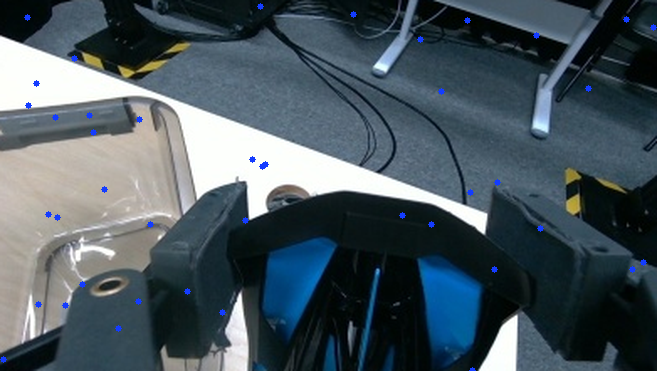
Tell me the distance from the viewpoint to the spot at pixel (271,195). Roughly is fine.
I'd say 0.4m.
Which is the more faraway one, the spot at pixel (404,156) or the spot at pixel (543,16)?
I think the spot at pixel (543,16).
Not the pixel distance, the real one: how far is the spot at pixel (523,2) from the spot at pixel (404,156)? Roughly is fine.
Looks like 0.9m.
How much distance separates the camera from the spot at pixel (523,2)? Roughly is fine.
Its depth is about 1.5m.
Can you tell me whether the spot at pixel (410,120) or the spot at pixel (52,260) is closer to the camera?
The closer one is the spot at pixel (52,260).
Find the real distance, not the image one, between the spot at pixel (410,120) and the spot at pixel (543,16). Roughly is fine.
About 0.8m apart.
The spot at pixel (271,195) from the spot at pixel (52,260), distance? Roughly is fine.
Best guess: 0.2m.
